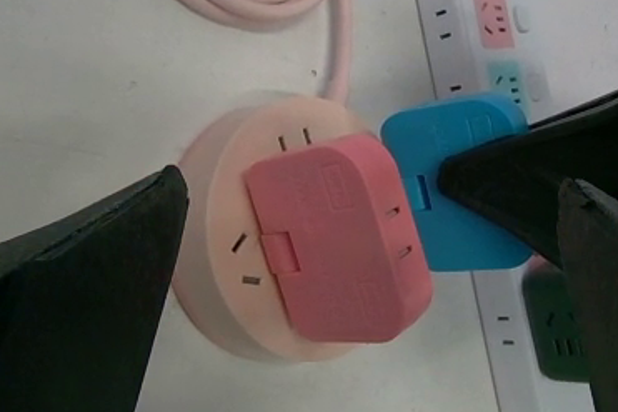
<question>Scanning this image left to right, as in English, would you reach the blue plastic plug block near x=425, y=134 before or after the centre?</question>
<answer>after</answer>
<question>Suppose you stand behind the camera facing the same way. Which shoulder, left or right, is the blue plastic plug block near x=425, y=134 farther from?</question>
<answer>left</answer>
